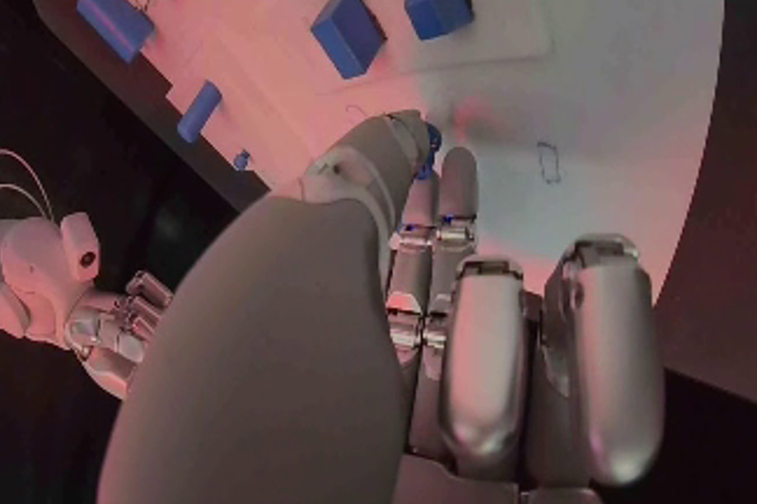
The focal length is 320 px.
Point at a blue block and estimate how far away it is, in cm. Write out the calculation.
Position in the image: (344, 29)
Endpoints: (328, 2), (370, 65)
Apparent size = √((370 - 328)² + (65 - 2)²) = 76 px
Actual size ≈ 2.2 cm
Distance = focal length · actual size / apparent size = 320 · 2.2 / 76 = 9.3 cm
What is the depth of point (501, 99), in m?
0.103
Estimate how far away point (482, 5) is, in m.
0.076
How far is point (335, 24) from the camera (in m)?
0.091
